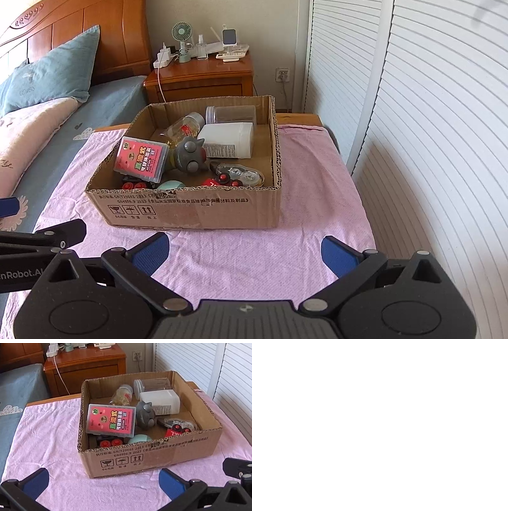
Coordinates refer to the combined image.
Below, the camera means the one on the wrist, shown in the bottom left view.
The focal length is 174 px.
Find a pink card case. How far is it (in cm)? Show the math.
Position in the image: (110, 419)
Edge pixels: (87, 418), (134, 422)
Apparent size = √((134 − 87)² + (422 − 418)²) = 47 px
Real size ≈ 8.7 cm
Depth = focal length × real size / apparent size = 174 × 8.7 / 47 = 32.2 cm
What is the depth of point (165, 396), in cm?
36.5
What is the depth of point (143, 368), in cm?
142.3
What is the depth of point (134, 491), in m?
0.276
